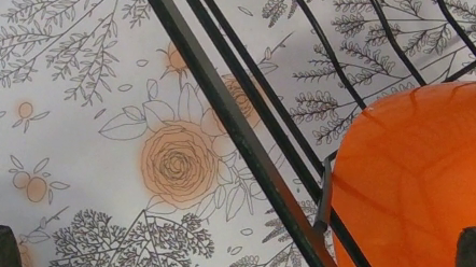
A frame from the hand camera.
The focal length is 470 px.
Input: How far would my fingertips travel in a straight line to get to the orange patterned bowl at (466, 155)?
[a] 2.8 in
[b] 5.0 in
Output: a
